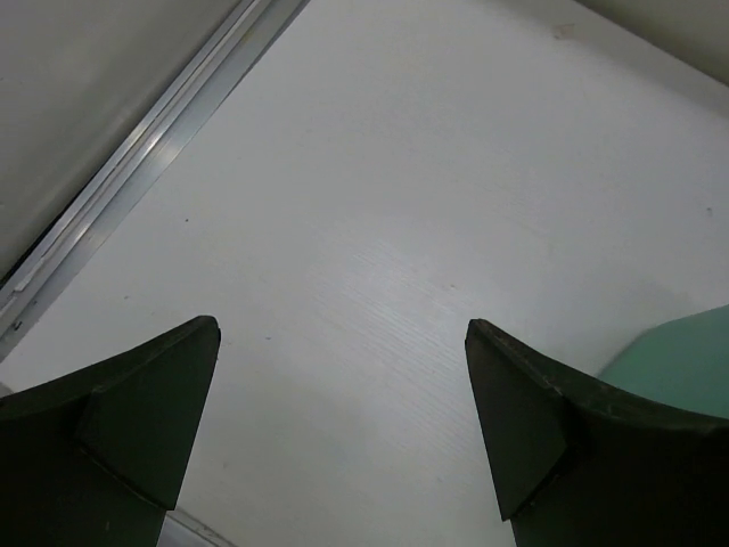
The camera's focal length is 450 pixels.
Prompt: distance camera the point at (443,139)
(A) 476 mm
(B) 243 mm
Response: (A)

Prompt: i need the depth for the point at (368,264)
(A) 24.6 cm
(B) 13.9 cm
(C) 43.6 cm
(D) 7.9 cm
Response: (C)

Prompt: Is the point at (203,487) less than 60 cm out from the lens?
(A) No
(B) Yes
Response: (B)

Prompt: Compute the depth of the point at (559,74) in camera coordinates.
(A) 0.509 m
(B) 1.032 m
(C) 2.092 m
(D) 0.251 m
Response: (A)

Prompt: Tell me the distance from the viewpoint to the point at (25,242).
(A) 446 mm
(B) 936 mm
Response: (A)

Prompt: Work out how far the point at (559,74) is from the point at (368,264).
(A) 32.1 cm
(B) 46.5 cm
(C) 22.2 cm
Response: (A)

